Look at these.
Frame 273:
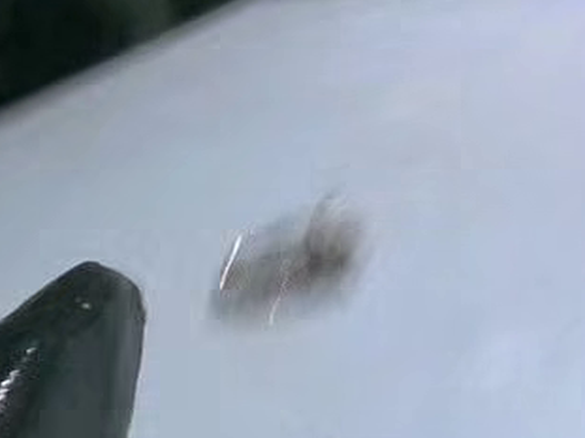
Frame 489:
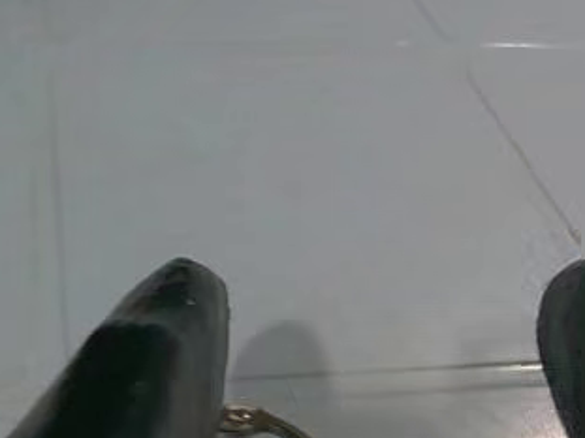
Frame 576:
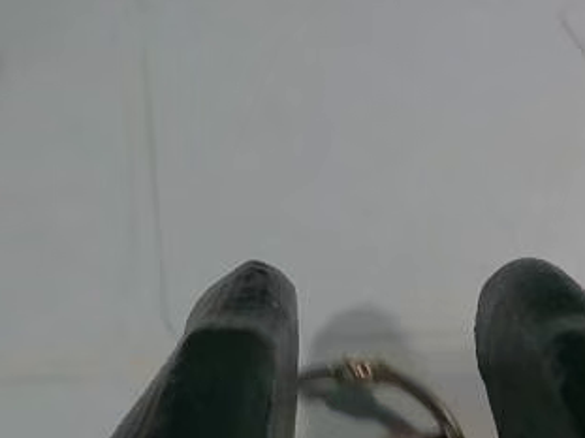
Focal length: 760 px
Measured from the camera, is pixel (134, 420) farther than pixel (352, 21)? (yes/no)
No.
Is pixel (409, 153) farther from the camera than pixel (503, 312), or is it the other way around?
Pixel (409, 153).
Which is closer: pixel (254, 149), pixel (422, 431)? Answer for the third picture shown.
Pixel (422, 431).
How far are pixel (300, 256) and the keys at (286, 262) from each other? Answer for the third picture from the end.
Approximately 0.5 cm.
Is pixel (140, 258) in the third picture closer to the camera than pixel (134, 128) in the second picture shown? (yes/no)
Yes.
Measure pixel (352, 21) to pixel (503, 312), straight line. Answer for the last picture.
Approximately 12.3 cm.
